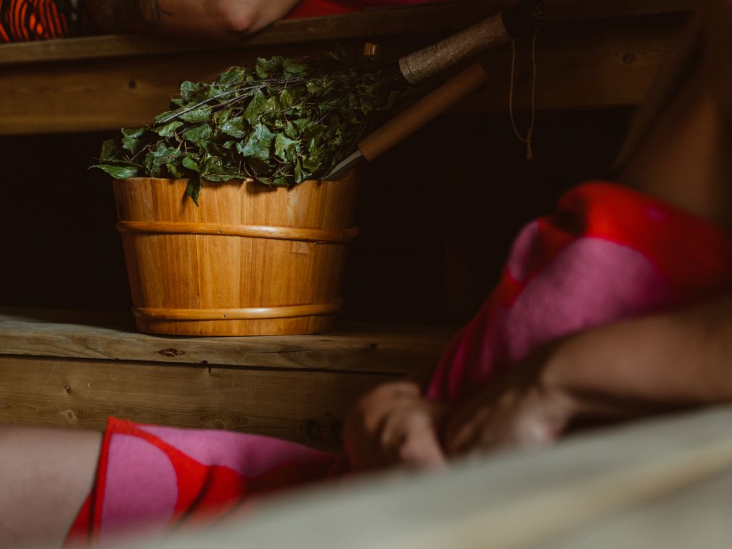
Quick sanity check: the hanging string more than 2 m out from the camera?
No.
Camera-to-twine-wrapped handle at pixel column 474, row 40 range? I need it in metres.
Approx. 1.62 m.
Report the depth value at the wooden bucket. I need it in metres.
Approx. 1.65 m.
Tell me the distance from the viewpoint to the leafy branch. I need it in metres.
Approx. 1.63 m.
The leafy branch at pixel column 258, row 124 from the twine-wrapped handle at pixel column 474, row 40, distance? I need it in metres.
Approx. 0.28 m.
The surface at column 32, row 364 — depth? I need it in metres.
Approx. 1.74 m.
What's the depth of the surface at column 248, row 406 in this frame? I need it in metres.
Approx. 1.62 m.
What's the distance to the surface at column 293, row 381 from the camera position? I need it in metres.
Approx. 1.61 m.
